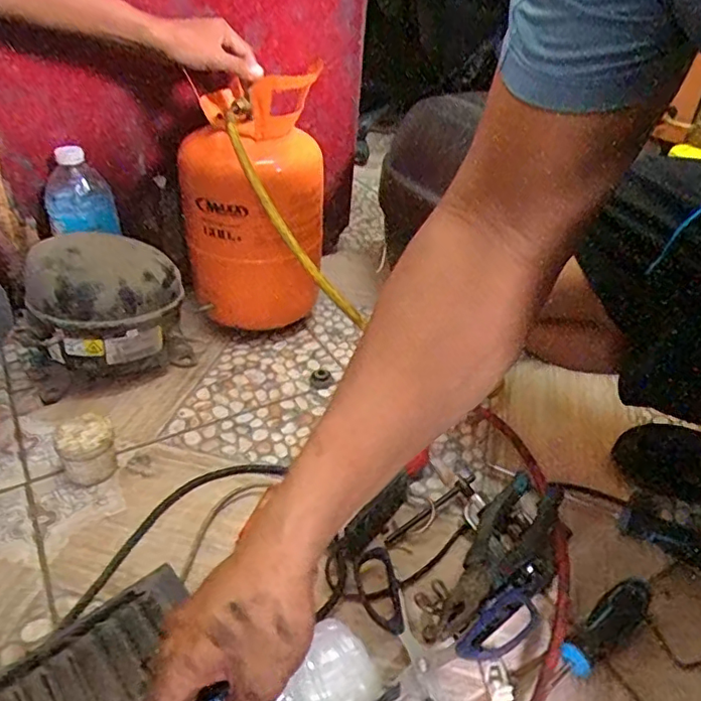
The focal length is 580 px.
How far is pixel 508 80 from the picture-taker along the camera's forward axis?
313 millimetres

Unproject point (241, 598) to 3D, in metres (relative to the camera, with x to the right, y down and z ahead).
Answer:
(-0.058, 0.131, 0.305)

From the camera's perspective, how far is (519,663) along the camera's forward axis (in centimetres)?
49.2

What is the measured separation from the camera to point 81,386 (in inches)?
28.01

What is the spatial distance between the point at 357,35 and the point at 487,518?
724 millimetres

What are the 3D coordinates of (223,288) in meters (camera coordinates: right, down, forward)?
(-0.166, -0.081, 0.754)

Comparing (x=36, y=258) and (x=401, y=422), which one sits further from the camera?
(x=36, y=258)

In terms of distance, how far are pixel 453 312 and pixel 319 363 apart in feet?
1.520

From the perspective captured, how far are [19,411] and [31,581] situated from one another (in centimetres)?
23.9

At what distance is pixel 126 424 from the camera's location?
68.1 cm

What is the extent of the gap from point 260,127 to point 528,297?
0.437 meters

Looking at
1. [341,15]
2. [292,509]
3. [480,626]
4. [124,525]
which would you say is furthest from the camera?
[341,15]

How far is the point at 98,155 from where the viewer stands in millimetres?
728

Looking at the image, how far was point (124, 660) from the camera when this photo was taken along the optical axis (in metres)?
0.446

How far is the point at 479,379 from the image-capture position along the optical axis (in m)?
0.365

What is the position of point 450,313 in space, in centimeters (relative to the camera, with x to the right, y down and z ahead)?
(6.1, -2.2, 35.2)

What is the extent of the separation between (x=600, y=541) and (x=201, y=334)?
537 millimetres

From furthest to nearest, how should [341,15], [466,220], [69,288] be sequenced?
[341,15] > [69,288] > [466,220]

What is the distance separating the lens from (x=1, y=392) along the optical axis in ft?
2.322

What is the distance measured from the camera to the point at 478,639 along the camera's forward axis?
1.611 ft

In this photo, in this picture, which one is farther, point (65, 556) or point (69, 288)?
point (69, 288)

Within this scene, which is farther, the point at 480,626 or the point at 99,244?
the point at 99,244

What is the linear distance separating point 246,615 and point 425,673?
23.7 centimetres
